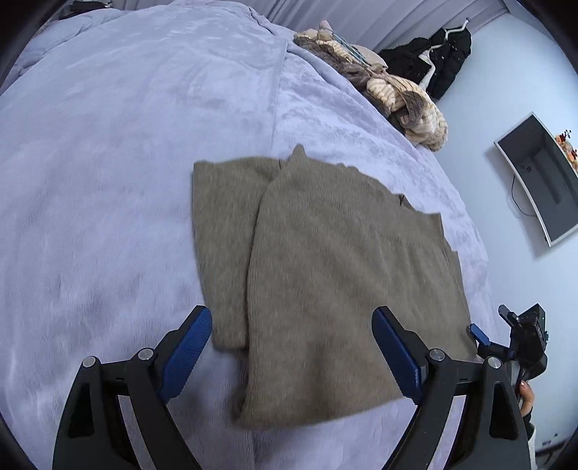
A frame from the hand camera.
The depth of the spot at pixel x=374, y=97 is 53.0 cm.
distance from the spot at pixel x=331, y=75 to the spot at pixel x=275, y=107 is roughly 35.6 cm
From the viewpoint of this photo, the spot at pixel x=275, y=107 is 28.6 cm away.
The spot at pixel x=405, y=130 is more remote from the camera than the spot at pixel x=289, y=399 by 42.5 cm.
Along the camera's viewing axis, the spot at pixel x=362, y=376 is 17.0 cm out.
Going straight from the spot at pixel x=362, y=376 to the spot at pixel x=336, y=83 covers 63.8 cm.
